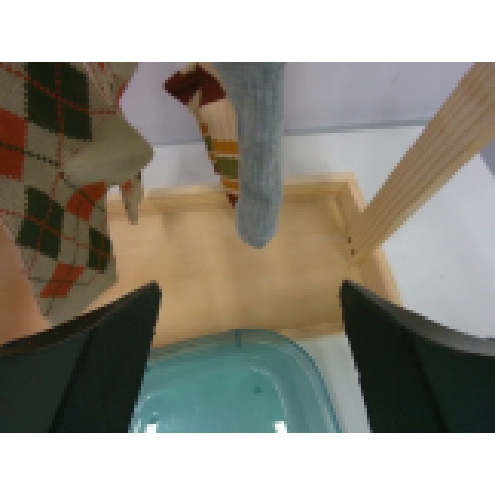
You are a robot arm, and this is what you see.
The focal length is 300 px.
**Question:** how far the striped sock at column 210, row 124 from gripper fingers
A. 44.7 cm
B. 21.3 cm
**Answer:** B.

